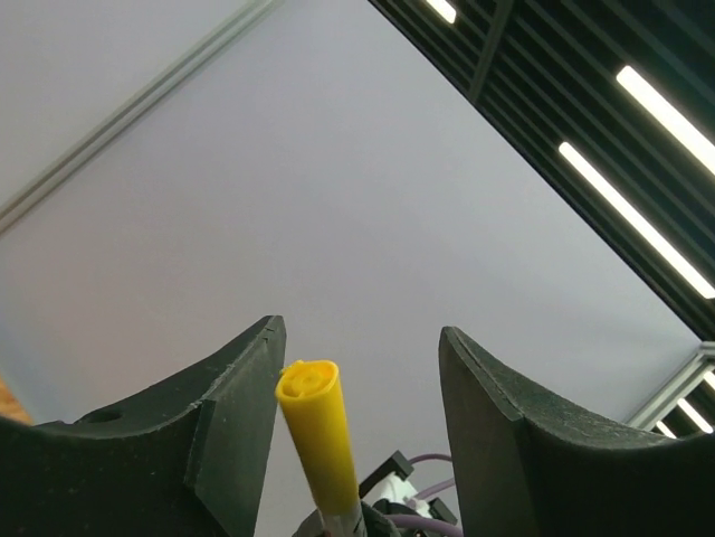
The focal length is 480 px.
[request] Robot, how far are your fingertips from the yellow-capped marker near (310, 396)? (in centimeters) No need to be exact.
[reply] 6
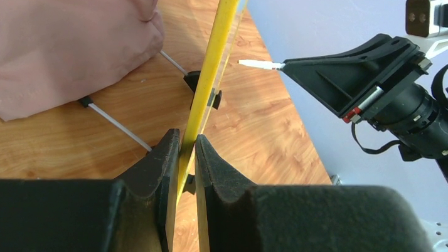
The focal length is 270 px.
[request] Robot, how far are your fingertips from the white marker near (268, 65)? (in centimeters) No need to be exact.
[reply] 20
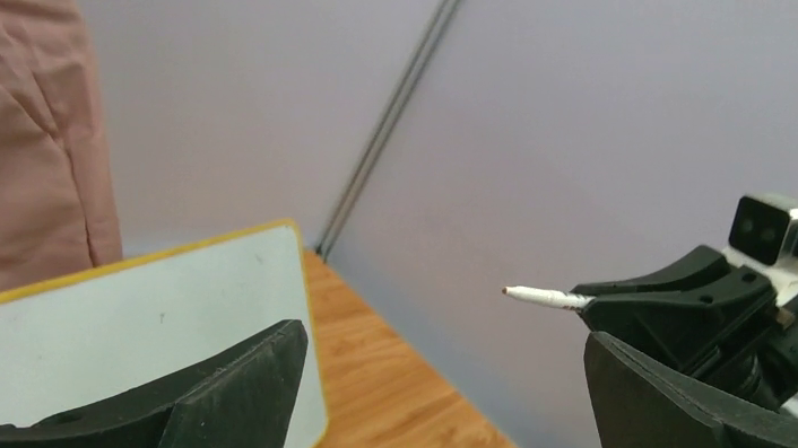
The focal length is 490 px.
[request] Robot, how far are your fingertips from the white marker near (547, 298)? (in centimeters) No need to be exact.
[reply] 13
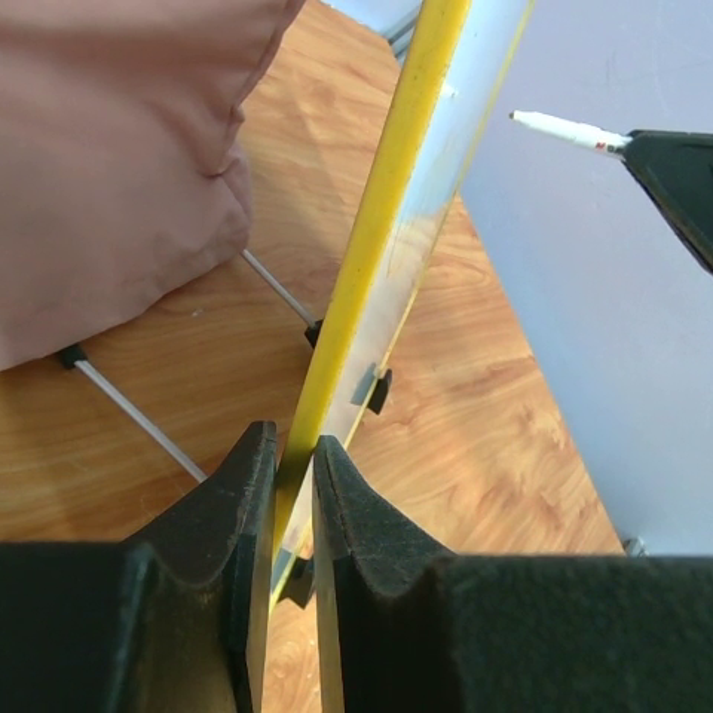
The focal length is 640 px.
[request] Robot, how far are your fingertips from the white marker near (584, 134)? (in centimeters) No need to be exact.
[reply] 22
